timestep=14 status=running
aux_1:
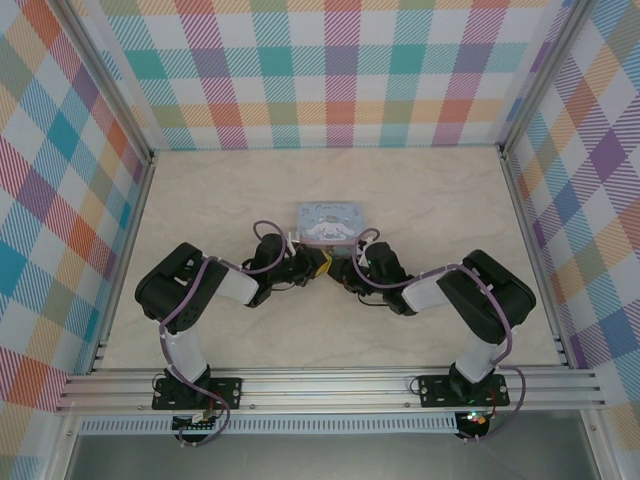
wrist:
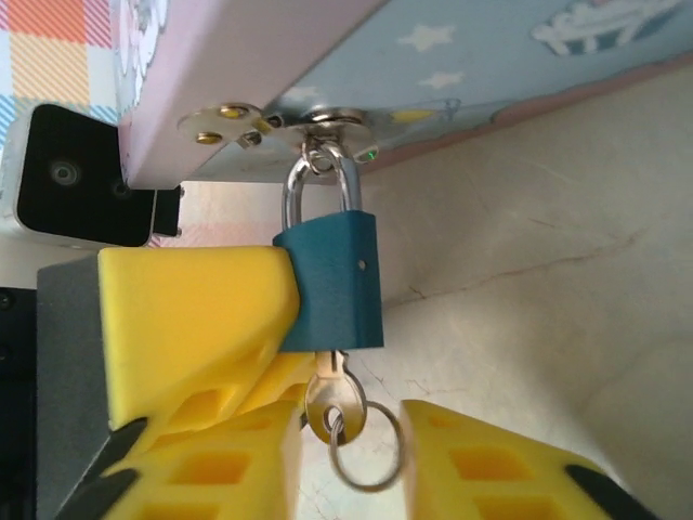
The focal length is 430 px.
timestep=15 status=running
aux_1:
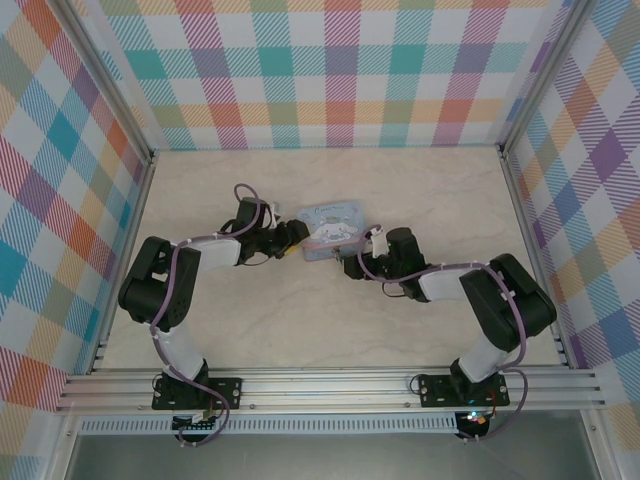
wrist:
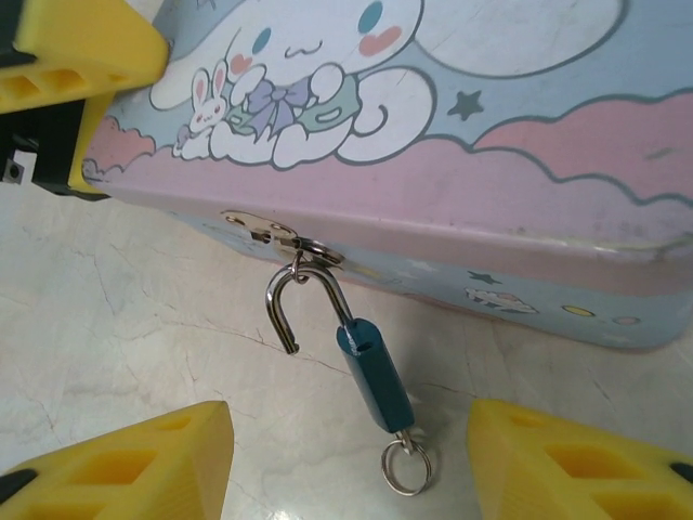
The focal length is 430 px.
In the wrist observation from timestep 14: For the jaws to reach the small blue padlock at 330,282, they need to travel 0.3 centimetres left, 3.5 centimetres up and 0.1 centimetres back.
